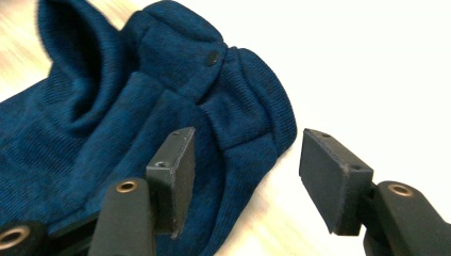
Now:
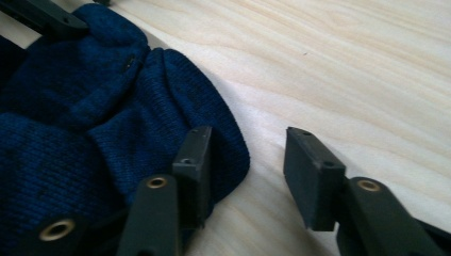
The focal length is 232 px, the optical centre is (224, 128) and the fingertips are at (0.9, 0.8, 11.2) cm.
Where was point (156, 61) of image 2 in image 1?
[235, 58]
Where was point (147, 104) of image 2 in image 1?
[230, 91]
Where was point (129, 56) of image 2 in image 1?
[212, 51]
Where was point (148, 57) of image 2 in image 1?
[228, 54]
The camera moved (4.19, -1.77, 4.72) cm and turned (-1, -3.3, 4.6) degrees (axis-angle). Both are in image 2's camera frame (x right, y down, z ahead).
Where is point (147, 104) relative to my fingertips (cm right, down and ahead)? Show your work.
Match in image 1: (230, 91)
Lens distortion: small
Without the rotation = (230, 91) rotated by (1, 3.3, -4.6) degrees = (240, 86)
Shift in x = 240 - 147 = 93 px
Pixels from centre = 240 - 224 = 16 px
Depth = (focal length * move right - pixels from centre * move ahead) / shift = (232 * 4.19 - 16 * 4.72) / 93 = (972.08 - 75.52) / 93 = 896.56 / 93 = 9.6 cm
Right of the camera = (x - centre x) * depth / focal length = (147 - 224) * 9.6 / 232 = -3.2 cm
Down from the camera = (y - centre y) * depth / focal length = (104 - 128) * 9.6 / 232 = -1.0 cm
Offset = (right, down, depth) - fingertips = (-3.2, -1.0, 9.6) - (0.9, 0.8, 11.2) = (-4.1, -1.8, -1.6) cm
Between the fingers? no
